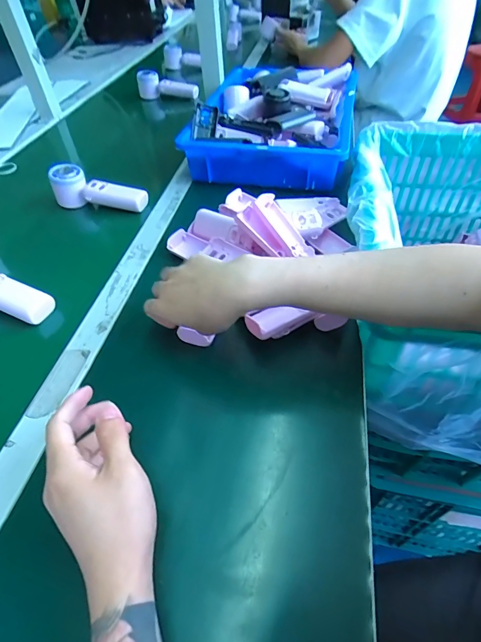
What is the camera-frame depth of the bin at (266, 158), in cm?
73.3
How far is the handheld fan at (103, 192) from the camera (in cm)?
62.8
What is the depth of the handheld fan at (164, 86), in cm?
99.6
